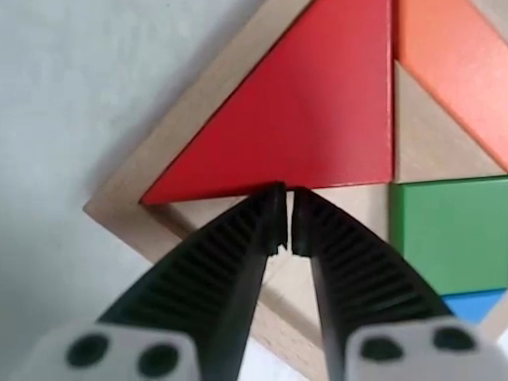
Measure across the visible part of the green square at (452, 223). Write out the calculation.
True size ≈ 3.5 cm
Endpoints: (449, 180), (458, 292)
Size in the image = √((458 - 449)² + (292 - 180)²) = 112 px
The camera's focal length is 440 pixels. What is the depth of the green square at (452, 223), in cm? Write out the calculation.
Distance = focal length · true size / size in the image = 440 · 3.5 / 112 = 13.8 cm
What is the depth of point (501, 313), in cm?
13.7
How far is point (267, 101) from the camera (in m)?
0.118
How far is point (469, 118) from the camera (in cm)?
12.5
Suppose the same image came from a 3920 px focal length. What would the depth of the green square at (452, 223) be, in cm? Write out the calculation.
Distance = focal length · true size / size in the image = 3920 · 3.5 / 112 = 122.5 cm
